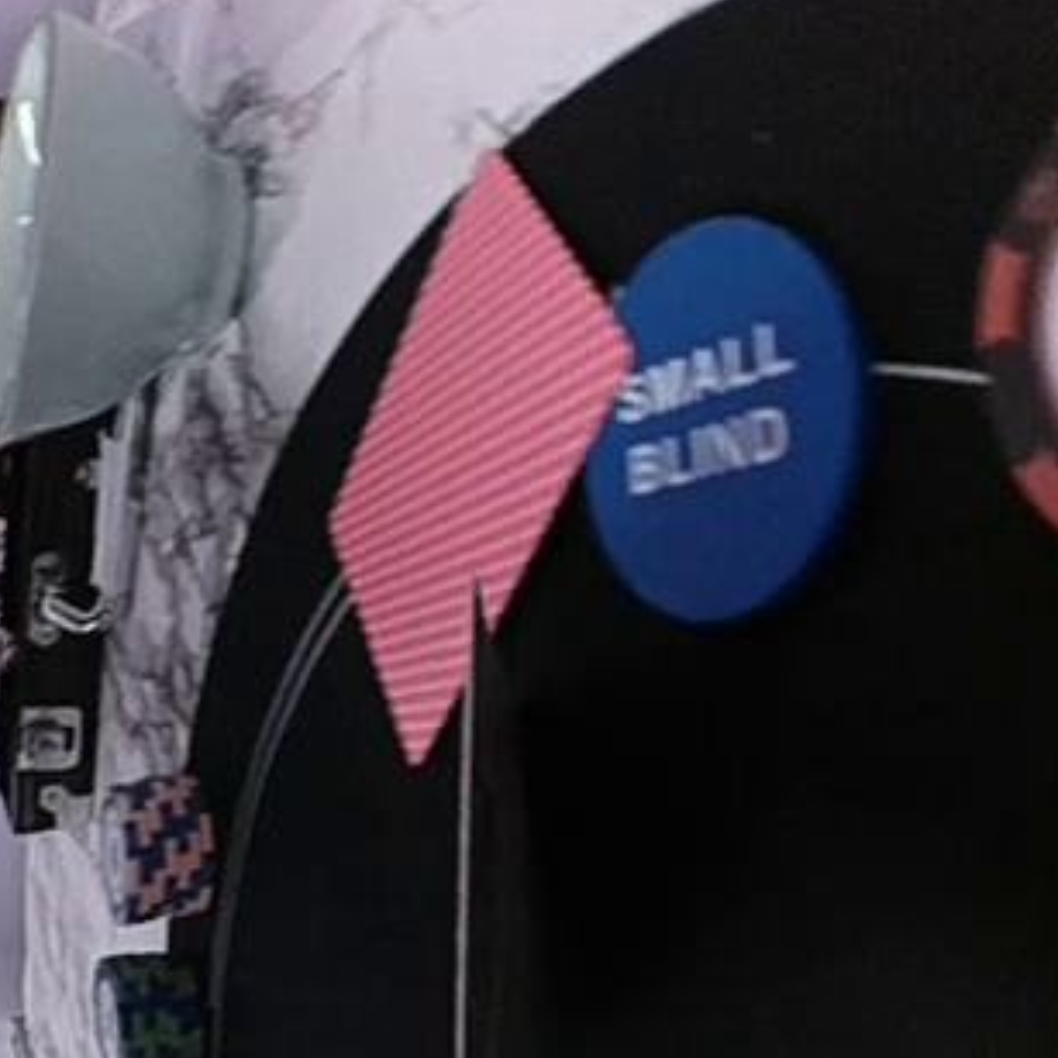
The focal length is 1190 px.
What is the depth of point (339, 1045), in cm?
24.1
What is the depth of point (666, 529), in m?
0.144
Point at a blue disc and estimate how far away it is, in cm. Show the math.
Position in the image: (725, 456)
Endpoints: (693, 622), (769, 226)
Apparent size = √((769 − 693)² + (622 − 226)²) = 403 px
Physical size ≈ 4.7 cm
Depth = focal length × physical size / apparent size = 1190 × 4.7 / 403 = 13.9 cm
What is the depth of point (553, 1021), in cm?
17.1
